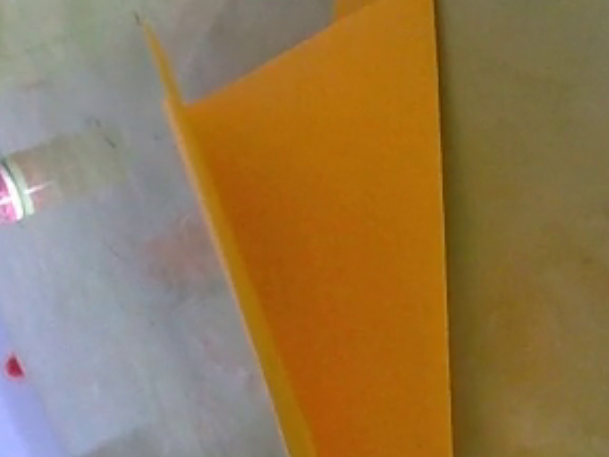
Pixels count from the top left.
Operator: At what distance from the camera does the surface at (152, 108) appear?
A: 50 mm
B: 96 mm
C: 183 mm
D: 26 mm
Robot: C: 183 mm
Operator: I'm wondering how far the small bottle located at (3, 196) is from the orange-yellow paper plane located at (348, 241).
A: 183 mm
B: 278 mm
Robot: B: 278 mm
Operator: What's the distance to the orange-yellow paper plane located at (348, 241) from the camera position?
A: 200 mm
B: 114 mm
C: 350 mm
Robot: B: 114 mm
